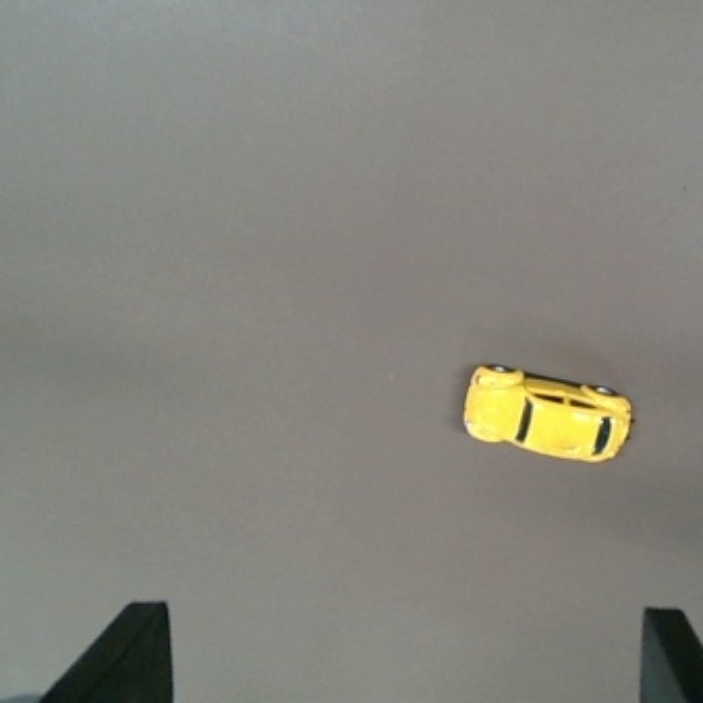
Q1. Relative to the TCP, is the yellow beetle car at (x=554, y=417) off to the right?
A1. yes

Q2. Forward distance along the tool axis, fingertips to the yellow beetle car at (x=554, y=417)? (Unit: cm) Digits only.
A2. 32.4

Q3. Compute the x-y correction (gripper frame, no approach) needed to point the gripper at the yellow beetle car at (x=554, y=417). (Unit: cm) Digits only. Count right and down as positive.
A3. (6.8, 3.0)

